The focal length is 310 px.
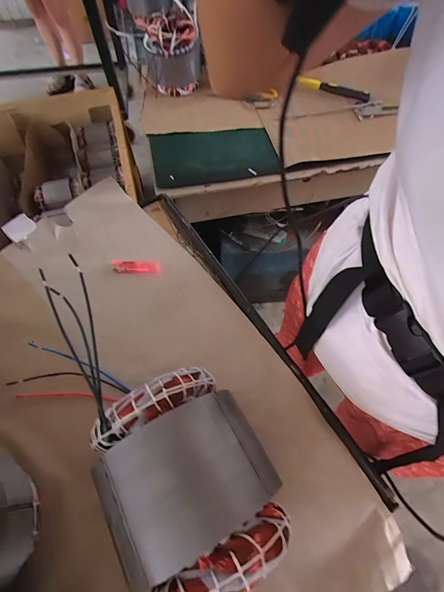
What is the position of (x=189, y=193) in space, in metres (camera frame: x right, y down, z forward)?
(-0.078, -0.243, 0.736)

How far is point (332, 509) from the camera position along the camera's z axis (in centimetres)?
35.3

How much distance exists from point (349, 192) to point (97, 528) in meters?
0.94

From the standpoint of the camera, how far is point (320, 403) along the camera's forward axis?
406 mm

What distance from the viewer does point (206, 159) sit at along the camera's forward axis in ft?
2.50

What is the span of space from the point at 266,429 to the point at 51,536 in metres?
0.28

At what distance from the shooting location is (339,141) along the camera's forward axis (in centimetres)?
86.0

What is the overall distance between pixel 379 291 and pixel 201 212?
626 millimetres

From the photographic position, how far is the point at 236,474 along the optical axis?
254mm

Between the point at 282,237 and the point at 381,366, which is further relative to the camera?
the point at 282,237

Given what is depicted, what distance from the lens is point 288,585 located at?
31.9 centimetres

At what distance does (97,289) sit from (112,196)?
0.621ft

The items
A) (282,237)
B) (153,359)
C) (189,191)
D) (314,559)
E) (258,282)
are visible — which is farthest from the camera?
(258,282)

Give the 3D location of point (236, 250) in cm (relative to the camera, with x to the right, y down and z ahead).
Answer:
(5.3, -15.9, 109.2)

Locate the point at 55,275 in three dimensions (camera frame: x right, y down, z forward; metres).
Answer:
(-0.279, -0.034, 0.518)

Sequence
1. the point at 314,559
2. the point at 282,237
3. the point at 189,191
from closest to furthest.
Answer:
the point at 314,559
the point at 189,191
the point at 282,237

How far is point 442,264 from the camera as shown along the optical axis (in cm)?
20.1

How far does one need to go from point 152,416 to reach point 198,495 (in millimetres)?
78

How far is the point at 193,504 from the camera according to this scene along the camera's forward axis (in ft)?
0.77

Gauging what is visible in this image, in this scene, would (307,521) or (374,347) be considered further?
(307,521)

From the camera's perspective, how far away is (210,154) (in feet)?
2.52

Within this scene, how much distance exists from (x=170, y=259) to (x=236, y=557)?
1.346ft

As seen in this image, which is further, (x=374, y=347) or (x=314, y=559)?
(x=314, y=559)
